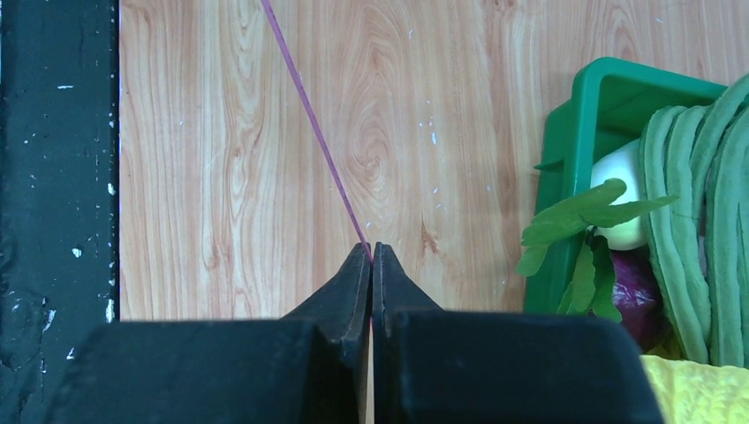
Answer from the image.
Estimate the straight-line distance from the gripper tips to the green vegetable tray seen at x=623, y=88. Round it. 0.21 m
